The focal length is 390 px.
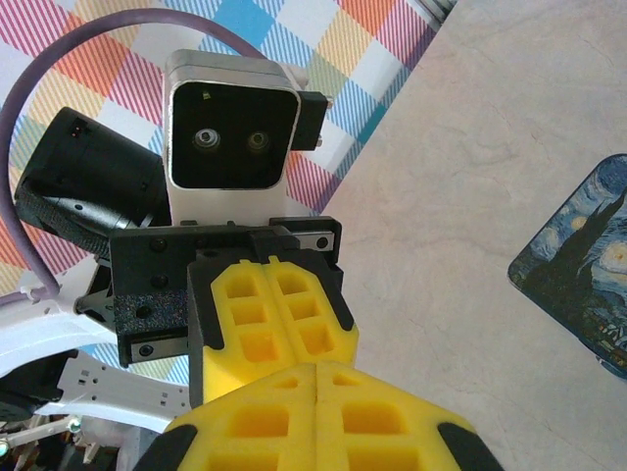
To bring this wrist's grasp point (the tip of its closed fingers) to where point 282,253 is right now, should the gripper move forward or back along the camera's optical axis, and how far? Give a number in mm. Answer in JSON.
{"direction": "forward", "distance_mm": 53}

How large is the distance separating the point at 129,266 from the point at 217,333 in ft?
0.17

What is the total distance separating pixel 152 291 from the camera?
0.15 m

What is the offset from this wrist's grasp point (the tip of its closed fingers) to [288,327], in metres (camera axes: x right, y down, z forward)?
(-0.008, -0.007, 0.027)

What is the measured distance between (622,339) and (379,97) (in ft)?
2.15

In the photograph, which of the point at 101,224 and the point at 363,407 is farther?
the point at 101,224

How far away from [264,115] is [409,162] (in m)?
0.52

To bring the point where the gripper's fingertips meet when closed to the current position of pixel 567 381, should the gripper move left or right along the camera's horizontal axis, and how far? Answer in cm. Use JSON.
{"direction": "right", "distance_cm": 21.9}

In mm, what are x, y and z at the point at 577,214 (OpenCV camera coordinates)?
(211, -18, 300)

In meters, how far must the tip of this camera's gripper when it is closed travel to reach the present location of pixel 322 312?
0.04

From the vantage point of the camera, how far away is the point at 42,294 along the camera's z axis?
30.4cm

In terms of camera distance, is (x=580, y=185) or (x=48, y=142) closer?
(x=48, y=142)

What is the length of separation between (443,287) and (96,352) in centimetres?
69.0

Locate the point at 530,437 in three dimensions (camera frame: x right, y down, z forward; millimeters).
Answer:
(192, 174, 331)

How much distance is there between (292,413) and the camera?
0.07 metres

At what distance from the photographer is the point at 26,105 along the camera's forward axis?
597 mm

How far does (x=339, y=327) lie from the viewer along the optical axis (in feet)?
0.41

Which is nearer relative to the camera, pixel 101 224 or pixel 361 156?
pixel 101 224

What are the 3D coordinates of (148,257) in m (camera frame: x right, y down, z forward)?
(-0.060, 0.008, 0.143)

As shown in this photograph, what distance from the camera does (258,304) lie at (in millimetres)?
123

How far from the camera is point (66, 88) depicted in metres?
0.60

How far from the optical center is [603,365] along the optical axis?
307mm

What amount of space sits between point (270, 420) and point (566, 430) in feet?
1.14

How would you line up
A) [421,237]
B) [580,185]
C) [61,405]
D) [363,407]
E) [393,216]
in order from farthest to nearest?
1. [393,216]
2. [421,237]
3. [61,405]
4. [580,185]
5. [363,407]

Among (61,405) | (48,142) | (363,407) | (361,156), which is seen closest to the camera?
(363,407)

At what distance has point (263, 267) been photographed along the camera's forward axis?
0.14 meters

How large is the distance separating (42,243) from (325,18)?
2.062ft
